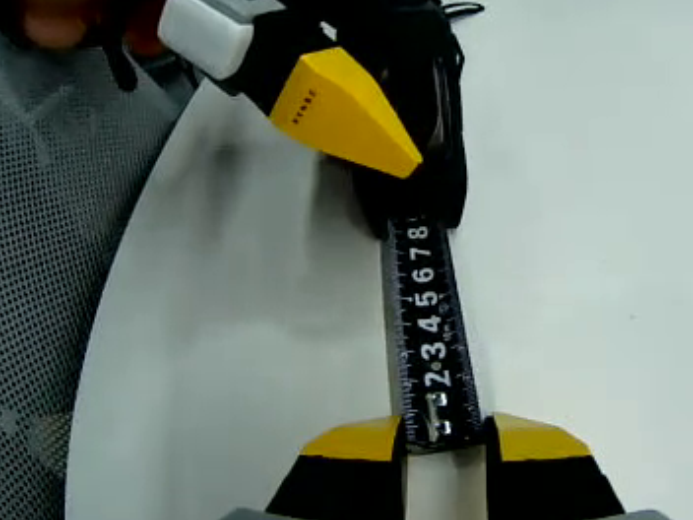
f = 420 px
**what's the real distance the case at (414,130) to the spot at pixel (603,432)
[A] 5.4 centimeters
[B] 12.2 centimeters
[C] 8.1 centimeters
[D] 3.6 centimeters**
[B] 12.2 centimeters

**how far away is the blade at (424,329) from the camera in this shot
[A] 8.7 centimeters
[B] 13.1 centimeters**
[B] 13.1 centimeters

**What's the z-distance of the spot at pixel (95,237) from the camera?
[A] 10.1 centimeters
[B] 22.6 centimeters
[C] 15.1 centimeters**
[B] 22.6 centimeters

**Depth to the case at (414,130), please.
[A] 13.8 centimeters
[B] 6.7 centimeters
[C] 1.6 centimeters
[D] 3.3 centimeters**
[A] 13.8 centimeters

